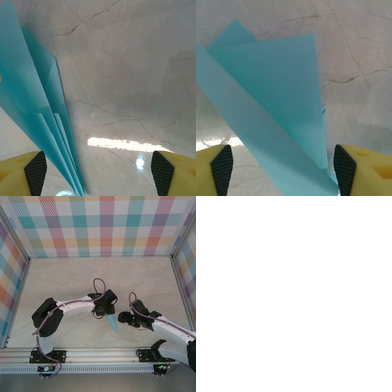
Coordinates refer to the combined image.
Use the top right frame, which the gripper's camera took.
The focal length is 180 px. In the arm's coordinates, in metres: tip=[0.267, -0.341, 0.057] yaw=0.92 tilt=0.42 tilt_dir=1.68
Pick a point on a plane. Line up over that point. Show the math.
Plane: pixel (274, 93)
Going straight down, the gripper lands at: (282, 153)
Offset right in the image ≈ 0.004 m
Offset up in the image ≈ 0.026 m
Image right, in the arm's axes = (cos(yaw), sin(yaw)) = (cos(0.92), sin(0.92)) = (0.606, 0.796)
Image up, in the arm's axes = (-sin(yaw), cos(yaw)) = (-0.796, 0.606)
Move = offset right * image right + offset up * image up = 0.004 * (0.606, 0.796) + 0.026 * (-0.796, 0.606) = (-0.018, 0.019) m
Goal = tip + move = (0.267, -0.341) + (-0.018, 0.019) = (0.249, -0.322) m
Length of the move = sqrt((-0.018)^2 + 0.019^2) = 0.026 m
Lined up before moving (within 0.02 m)? 0.026 >= 0.02, so no
